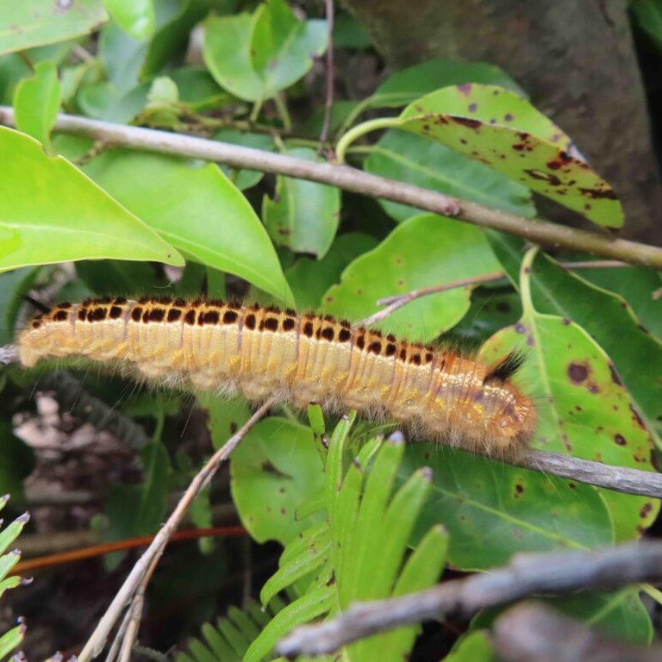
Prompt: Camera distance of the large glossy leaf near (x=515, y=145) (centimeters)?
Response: 10.9

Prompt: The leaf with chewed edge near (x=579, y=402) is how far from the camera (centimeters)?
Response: 11.2

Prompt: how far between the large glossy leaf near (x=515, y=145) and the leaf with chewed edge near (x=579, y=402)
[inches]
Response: 1.4

